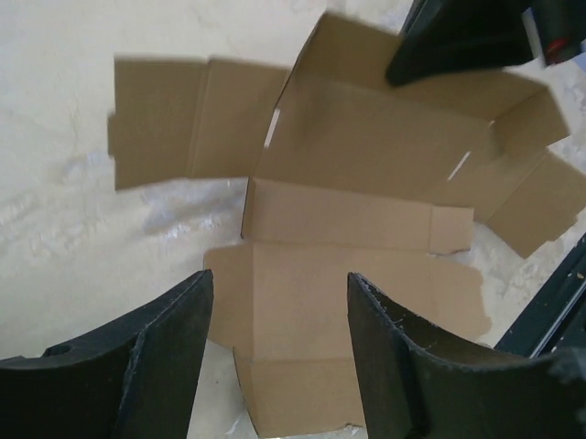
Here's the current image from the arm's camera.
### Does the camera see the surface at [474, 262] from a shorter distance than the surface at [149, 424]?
Nope.

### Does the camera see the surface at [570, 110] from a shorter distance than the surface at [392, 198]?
Nope.

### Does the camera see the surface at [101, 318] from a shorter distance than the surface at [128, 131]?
Nope.

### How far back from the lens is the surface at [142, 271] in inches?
10.9 in.

